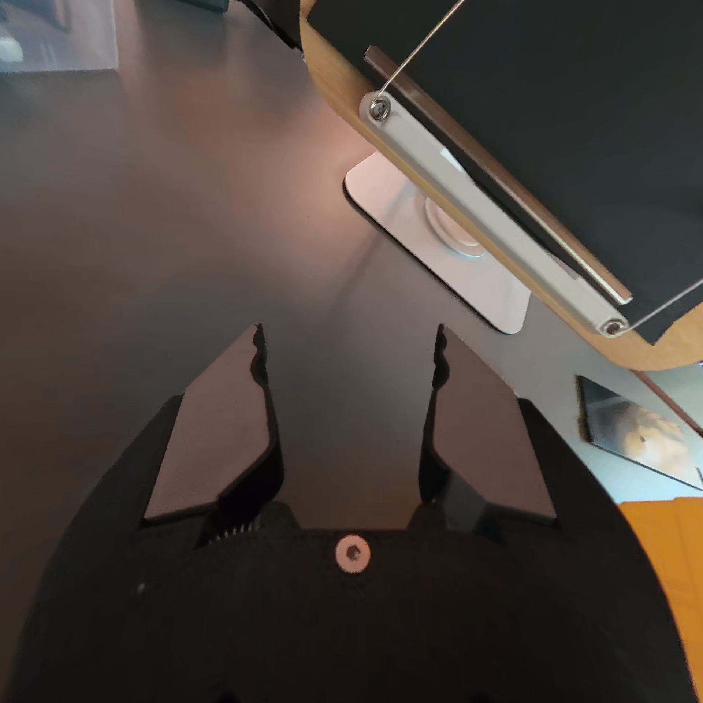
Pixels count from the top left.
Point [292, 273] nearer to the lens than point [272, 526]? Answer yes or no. no
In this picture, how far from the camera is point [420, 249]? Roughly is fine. 11 inches
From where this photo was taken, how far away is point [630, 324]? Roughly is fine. 8 inches
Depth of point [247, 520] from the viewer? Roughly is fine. 3 inches
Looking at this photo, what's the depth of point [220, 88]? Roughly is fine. 10 inches
